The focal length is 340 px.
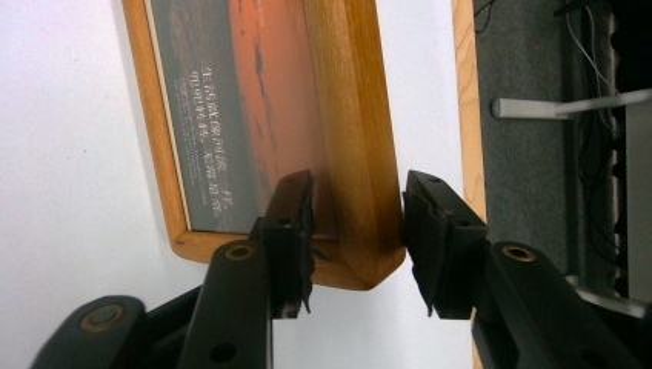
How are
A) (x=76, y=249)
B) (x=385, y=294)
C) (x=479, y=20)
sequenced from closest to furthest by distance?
1. (x=76, y=249)
2. (x=385, y=294)
3. (x=479, y=20)

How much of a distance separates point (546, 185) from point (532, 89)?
0.41m

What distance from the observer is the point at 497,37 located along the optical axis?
1.27 metres

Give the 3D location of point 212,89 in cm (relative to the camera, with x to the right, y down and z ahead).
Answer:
(-4.2, -3.5, 12.4)

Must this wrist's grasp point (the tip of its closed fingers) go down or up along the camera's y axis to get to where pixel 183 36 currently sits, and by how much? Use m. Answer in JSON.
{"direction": "up", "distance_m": 0.064}

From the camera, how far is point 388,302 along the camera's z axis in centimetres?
24.3

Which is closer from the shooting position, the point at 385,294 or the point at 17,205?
the point at 17,205

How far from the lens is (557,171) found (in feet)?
4.81

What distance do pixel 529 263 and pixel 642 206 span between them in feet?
5.37

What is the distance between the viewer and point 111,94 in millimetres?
162

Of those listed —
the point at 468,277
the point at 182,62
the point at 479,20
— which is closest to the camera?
the point at 468,277

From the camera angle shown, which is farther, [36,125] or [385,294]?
[385,294]

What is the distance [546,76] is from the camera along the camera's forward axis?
141.5 cm

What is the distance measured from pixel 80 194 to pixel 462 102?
27.2 cm

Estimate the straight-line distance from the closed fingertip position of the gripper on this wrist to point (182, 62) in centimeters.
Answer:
8.9

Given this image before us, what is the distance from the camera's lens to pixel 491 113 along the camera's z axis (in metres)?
1.26

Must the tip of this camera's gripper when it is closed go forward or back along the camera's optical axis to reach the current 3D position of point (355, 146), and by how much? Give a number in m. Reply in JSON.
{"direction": "back", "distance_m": 0.025}

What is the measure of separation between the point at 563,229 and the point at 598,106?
0.55 m

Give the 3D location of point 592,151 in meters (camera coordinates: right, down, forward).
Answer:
(1.284, -0.157, 1.593)

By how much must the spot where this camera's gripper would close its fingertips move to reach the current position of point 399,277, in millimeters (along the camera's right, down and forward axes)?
(46, 62, 134)

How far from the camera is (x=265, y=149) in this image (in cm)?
11.1

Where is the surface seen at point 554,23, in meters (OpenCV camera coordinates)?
(0.987, -0.692, 1.430)

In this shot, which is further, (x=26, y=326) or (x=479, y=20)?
(x=479, y=20)

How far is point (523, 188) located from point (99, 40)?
1.52 m

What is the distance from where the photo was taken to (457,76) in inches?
10.73

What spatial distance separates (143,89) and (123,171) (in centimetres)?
4.1

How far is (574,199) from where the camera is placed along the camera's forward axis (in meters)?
1.53
